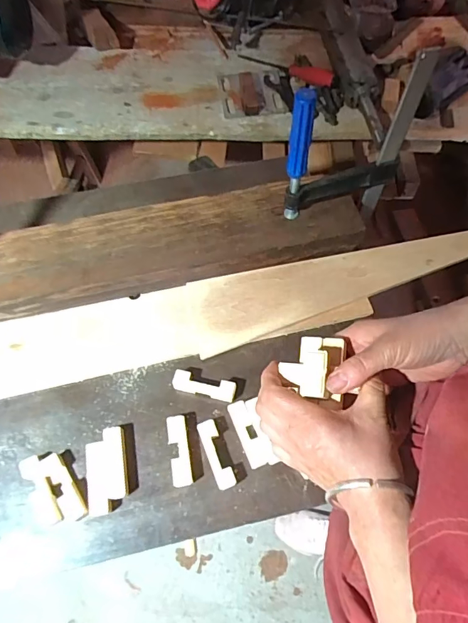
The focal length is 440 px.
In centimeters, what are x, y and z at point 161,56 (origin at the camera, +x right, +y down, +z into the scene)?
(-16.9, -59.5, 101.5)

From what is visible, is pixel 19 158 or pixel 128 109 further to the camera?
pixel 19 158

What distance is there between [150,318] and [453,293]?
1107 mm

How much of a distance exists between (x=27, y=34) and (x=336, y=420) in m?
0.910

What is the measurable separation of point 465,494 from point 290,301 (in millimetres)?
413

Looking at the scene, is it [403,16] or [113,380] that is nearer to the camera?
[113,380]

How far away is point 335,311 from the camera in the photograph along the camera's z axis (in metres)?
0.597

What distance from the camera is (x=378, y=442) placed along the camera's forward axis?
355 millimetres

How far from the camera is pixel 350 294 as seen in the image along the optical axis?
60.4cm

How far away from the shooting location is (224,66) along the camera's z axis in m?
0.995

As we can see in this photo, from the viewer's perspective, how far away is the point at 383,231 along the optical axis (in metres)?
1.577

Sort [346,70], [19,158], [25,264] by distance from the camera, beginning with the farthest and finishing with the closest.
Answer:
[19,158] → [346,70] → [25,264]

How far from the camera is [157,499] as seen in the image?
0.498 meters

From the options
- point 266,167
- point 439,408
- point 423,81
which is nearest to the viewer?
point 439,408

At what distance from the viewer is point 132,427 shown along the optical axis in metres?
0.538

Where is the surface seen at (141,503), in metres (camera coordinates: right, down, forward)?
(-0.106, 0.220, 0.499)

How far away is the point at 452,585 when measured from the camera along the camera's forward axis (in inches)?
7.27

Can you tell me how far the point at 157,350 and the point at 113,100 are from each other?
0.651 meters

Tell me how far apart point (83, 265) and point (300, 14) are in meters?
0.923

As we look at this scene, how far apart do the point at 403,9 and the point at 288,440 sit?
1.086 metres

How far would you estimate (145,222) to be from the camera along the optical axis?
0.610 meters

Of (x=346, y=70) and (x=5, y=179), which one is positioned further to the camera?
(x=5, y=179)

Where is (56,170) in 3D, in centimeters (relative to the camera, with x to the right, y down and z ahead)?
(-52.5, -41.8, 128.8)
